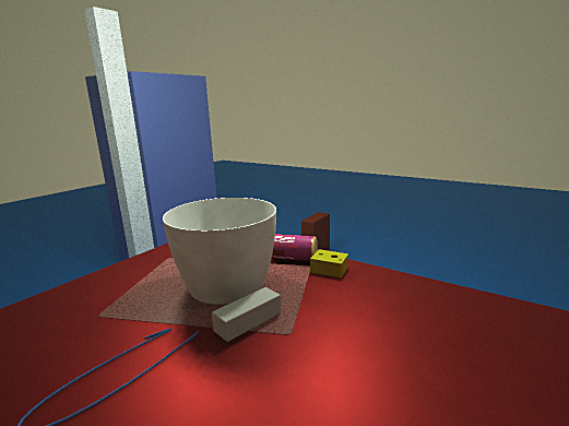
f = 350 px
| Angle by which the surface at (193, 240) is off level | 87° |
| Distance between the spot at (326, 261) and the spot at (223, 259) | 28 cm |
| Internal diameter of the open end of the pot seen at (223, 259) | 24 cm |
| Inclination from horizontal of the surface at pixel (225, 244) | 85° |
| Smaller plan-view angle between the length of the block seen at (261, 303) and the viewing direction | 48° |
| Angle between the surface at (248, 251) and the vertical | 8° |
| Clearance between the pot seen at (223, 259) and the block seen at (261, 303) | 3 cm |
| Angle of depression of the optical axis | 17° |
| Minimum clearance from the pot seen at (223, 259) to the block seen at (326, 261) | 10 cm |
